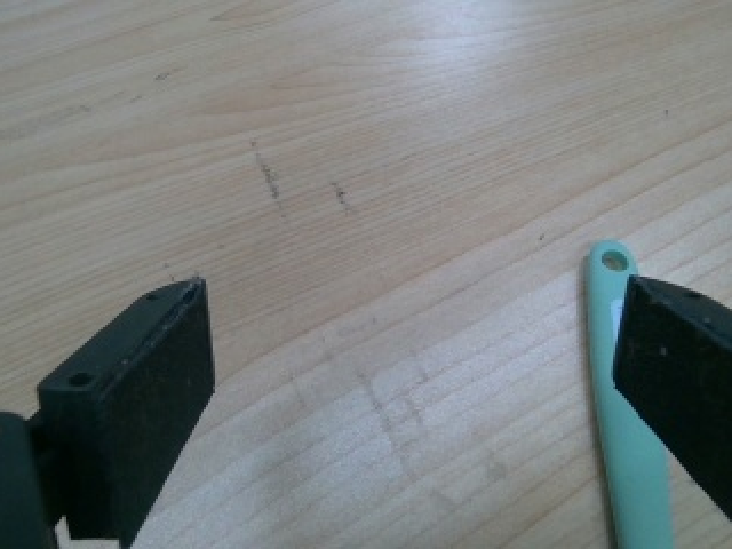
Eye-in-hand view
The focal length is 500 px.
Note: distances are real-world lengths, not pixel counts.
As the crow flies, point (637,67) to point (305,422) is 19 cm.
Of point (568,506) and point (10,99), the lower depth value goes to point (568,506).
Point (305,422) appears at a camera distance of 14 cm.
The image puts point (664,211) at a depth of 17 cm.
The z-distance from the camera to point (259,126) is 20 cm.
